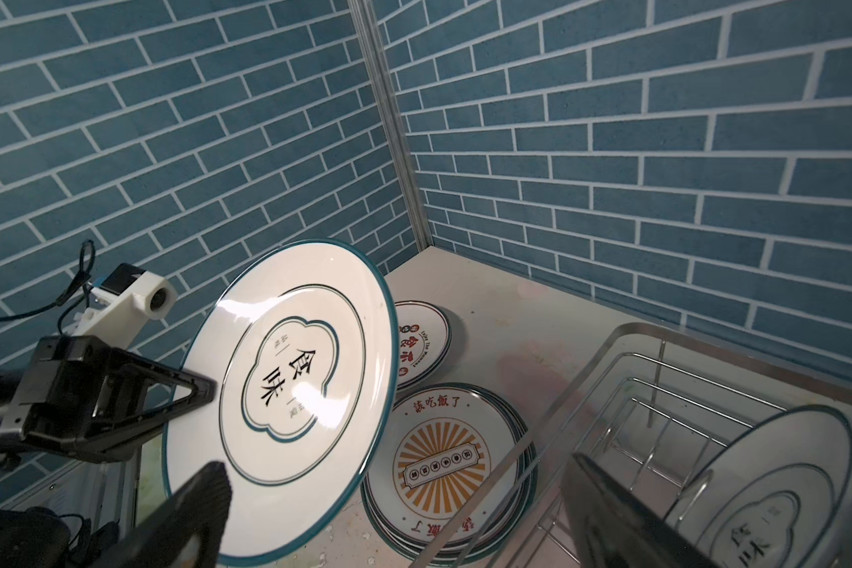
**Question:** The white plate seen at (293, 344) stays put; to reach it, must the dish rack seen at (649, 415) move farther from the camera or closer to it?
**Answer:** Closer

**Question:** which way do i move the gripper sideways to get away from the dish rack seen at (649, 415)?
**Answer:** Left

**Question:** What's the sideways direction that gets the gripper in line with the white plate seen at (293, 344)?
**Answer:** Left

